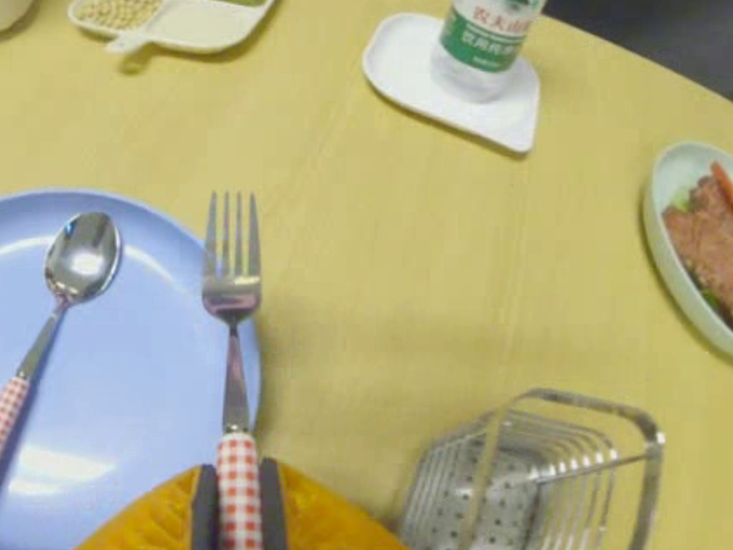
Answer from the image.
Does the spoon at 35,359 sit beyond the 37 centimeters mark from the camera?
No

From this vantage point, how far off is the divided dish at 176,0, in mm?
390 millimeters

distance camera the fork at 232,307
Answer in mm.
202 millimeters

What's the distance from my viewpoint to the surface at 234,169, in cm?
33.8 centimeters

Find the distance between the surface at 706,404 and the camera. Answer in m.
0.324 meters

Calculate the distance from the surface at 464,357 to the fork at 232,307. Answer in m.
0.153 meters

